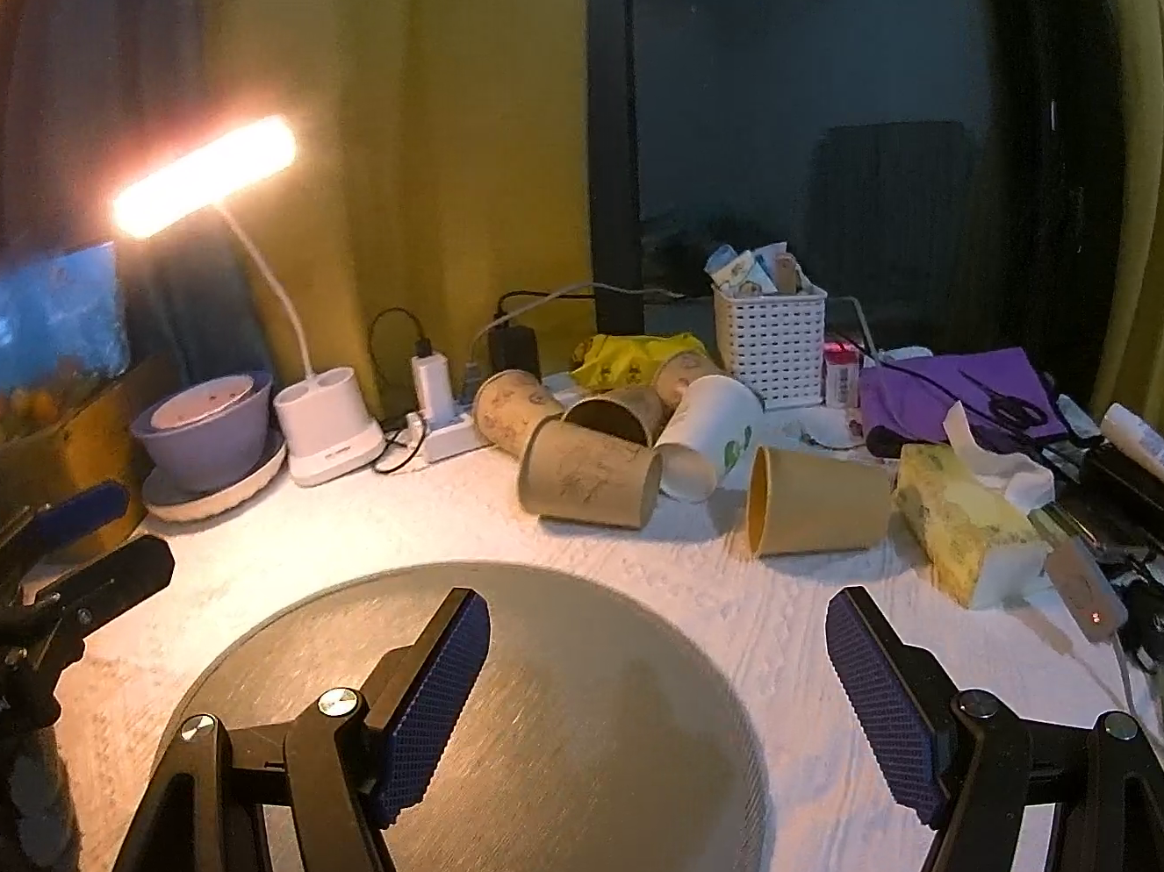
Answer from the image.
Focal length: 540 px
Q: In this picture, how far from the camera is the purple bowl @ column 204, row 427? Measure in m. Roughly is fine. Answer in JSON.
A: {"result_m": 0.35}
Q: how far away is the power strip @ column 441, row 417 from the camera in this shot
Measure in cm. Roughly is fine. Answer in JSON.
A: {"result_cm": 48}
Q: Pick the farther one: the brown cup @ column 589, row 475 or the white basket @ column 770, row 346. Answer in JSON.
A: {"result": "white basket"}
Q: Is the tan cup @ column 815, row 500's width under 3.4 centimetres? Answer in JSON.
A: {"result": false}
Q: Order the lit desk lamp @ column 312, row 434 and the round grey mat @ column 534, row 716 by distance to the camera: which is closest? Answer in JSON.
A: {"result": "round grey mat"}
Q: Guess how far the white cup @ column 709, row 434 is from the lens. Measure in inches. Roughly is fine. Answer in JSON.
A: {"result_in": 15}
